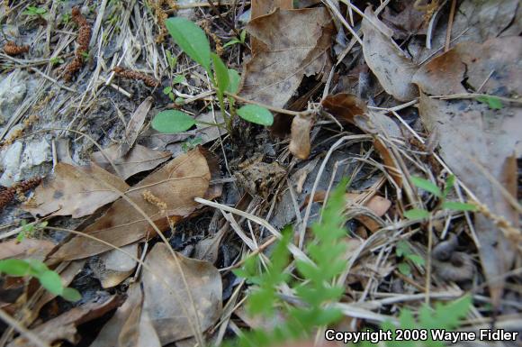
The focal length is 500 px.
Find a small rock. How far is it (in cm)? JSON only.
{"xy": [35, 158], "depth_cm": 25.8}
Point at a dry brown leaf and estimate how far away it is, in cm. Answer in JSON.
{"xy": [468, 161], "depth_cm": 19.6}
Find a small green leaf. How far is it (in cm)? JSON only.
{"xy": [190, 40], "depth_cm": 22.3}
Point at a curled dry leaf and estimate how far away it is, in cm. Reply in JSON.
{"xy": [151, 200], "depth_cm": 22.3}
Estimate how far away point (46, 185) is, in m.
0.24
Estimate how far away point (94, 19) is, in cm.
30.0
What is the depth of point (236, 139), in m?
0.24
